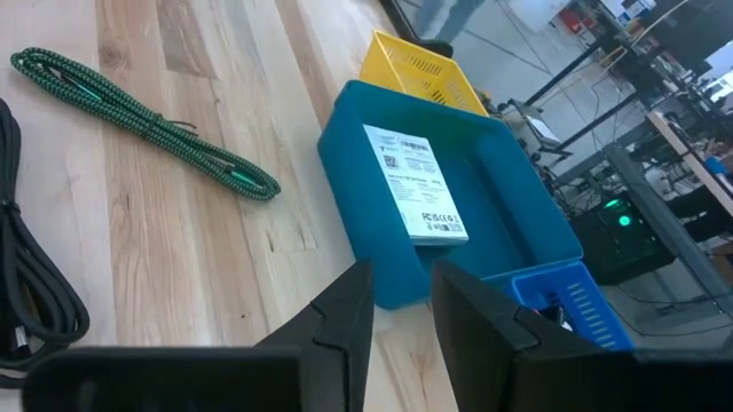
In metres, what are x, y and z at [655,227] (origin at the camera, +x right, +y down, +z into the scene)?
(1.798, 0.114, 2.295)

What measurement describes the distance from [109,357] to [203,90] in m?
0.308

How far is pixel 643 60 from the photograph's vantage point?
8.456ft

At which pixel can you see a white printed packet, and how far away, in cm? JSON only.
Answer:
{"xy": [415, 182], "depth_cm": 33.6}

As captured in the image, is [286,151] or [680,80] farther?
[680,80]

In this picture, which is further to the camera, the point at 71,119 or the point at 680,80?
the point at 680,80

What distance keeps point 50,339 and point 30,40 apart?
8.09 inches

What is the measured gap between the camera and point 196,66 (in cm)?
31.1

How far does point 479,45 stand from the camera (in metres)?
3.672

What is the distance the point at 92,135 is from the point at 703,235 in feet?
10.507

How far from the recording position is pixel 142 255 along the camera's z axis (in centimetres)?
20.9

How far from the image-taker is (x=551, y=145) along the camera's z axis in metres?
3.041

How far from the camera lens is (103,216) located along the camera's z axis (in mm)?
208

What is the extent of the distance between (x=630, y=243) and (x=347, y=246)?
2.658 metres

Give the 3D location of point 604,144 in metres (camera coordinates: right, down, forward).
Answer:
(1.800, -0.488, 2.804)

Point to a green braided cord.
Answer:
(150,126)

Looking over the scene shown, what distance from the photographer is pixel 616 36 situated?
2.677 metres

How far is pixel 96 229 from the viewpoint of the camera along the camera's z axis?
0.203m

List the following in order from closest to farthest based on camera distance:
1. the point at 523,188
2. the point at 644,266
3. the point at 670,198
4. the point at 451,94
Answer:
the point at 523,188
the point at 451,94
the point at 644,266
the point at 670,198
